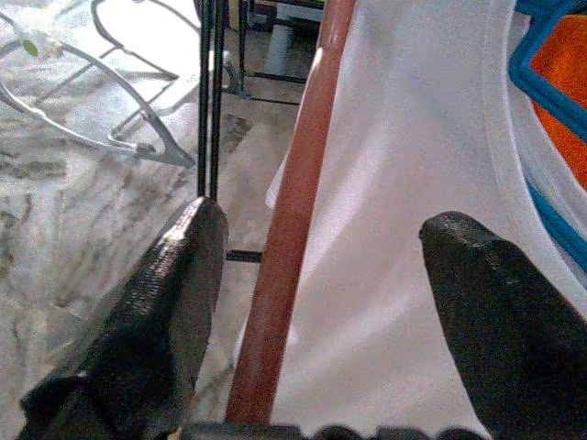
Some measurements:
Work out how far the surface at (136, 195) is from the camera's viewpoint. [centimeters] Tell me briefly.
The distance from the camera to the surface at (136, 195) is 99.4cm.
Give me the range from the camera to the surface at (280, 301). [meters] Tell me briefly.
The range from the camera to the surface at (280, 301) is 0.100m.
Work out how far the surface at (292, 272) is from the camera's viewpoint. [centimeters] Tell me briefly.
The surface at (292, 272) appears at a camera distance of 10.7cm.
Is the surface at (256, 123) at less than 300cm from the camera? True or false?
True.
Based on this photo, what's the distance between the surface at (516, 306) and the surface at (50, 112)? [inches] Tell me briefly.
The estimated distance from the surface at (50, 112) to the surface at (516, 306) is 53.4in.
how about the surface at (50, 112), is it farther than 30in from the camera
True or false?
True.
